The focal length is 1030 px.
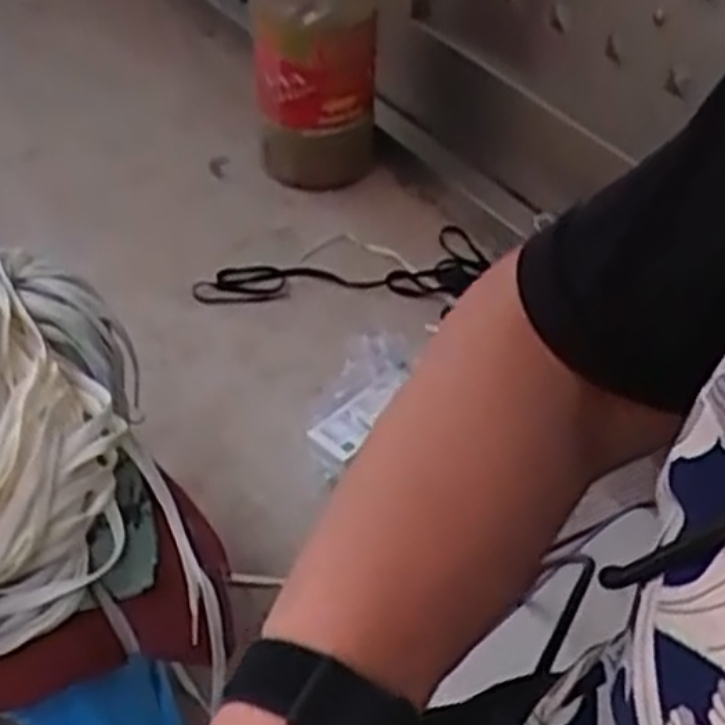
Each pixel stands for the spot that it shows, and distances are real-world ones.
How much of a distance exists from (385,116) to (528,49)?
0.250 metres

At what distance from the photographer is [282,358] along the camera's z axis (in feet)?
3.771

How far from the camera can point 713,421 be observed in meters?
0.259

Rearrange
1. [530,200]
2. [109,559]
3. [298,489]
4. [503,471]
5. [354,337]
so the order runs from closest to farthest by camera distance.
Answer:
1. [503,471]
2. [109,559]
3. [298,489]
4. [354,337]
5. [530,200]

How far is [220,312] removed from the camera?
128.5 centimetres

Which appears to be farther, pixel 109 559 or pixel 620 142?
pixel 620 142

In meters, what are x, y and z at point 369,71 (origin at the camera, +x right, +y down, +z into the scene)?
(0.010, -0.414, 1.502)

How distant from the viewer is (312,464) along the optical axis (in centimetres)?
103.0

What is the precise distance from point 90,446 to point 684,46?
0.801 metres

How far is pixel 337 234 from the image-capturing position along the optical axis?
1.459 meters

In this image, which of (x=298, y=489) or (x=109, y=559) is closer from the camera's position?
(x=109, y=559)

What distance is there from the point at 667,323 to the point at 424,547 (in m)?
0.101

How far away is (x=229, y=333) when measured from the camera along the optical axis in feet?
4.050

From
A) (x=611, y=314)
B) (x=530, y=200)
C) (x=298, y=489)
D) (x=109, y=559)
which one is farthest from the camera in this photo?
(x=530, y=200)

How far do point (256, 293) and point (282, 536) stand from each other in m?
0.430

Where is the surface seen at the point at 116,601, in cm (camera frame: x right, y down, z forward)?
(-13.6, 13.2, 56.7)

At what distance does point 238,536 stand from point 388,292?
0.440 meters

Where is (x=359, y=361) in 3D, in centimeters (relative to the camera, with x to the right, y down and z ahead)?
(-0.3, -0.1, 109.8)

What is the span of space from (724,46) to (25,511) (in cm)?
85.2

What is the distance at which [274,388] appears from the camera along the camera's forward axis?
1.114 meters

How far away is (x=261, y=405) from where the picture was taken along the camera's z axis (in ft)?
3.623

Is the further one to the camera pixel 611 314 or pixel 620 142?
pixel 620 142

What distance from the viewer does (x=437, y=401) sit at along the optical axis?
0.331 meters
